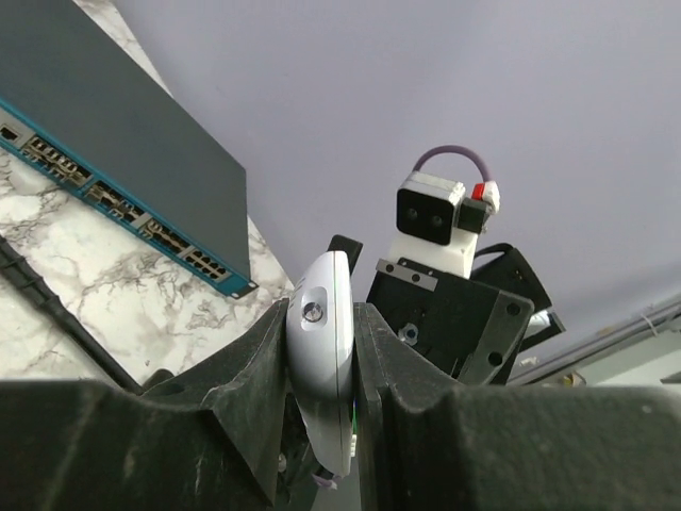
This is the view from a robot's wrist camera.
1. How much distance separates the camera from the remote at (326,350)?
About 0.111 metres.
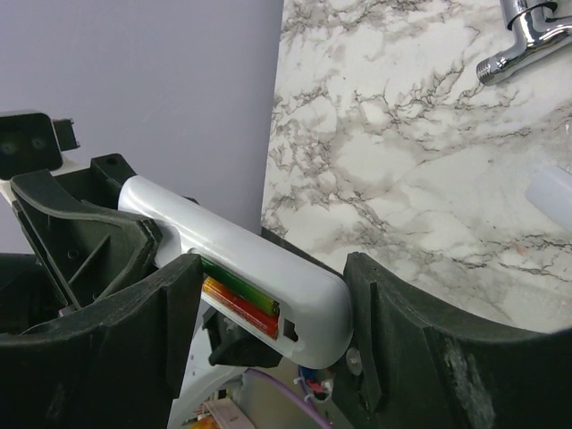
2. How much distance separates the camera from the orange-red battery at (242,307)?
About 0.145 metres.
